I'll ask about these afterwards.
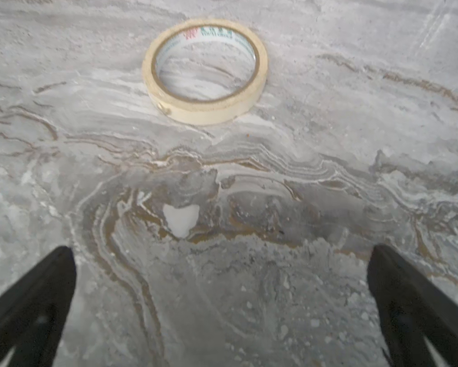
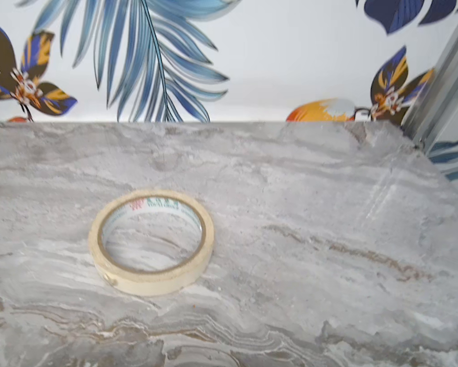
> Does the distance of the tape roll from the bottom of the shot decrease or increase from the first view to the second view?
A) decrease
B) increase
A)
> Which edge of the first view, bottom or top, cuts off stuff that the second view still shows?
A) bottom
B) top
B)
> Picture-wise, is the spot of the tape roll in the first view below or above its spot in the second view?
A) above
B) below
A)
